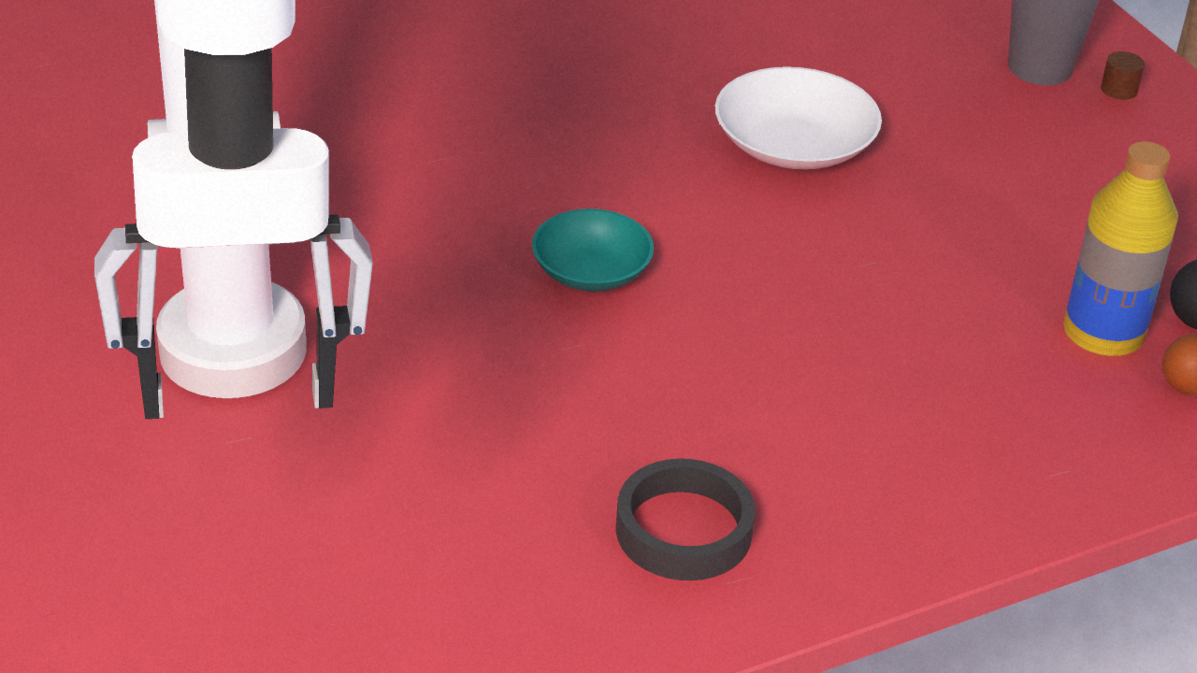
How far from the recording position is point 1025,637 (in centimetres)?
252.1

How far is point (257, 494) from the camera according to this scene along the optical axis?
148.6cm

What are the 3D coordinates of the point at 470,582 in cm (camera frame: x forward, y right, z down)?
(143.2, -8.5, 16.4)

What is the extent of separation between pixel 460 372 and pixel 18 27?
0.614 meters

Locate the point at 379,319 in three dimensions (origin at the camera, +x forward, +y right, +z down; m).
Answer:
(1.637, -0.167, -0.013)

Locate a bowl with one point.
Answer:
(592, 249)

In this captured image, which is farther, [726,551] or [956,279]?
[956,279]

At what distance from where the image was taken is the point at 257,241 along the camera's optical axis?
1068 mm

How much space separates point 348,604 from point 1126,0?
8.468ft

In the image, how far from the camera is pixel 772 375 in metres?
1.607

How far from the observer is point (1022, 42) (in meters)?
1.907

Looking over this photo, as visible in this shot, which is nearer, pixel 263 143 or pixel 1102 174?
pixel 263 143

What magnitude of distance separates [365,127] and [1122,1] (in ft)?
7.047

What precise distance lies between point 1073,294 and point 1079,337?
1.33 inches

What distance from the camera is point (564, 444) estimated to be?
5.049 ft

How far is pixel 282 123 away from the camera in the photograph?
6.000ft

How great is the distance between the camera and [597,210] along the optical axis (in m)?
1.710
